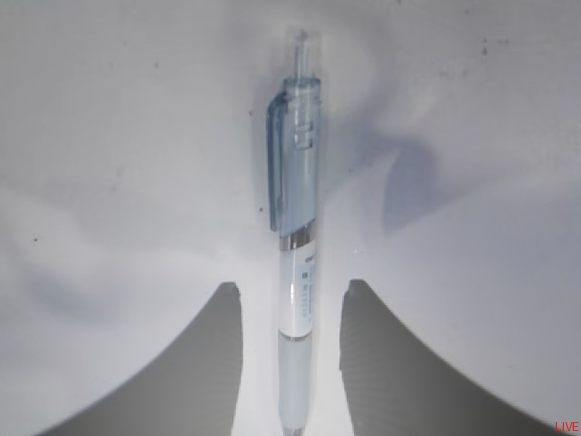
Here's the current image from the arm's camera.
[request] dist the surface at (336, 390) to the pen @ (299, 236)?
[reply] 7.0 cm
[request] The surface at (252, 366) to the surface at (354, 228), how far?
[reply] 7.0 cm
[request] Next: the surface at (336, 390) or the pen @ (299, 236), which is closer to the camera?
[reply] the pen @ (299, 236)
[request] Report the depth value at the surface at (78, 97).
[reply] 14.2 cm
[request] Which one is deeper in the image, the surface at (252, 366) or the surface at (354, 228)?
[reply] the surface at (252, 366)
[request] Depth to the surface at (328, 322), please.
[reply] 16.0 cm
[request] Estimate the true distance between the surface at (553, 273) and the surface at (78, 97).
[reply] 16.0 cm
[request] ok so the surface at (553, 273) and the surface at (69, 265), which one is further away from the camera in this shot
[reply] the surface at (69, 265)
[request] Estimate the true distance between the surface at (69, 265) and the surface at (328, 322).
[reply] 9.8 cm
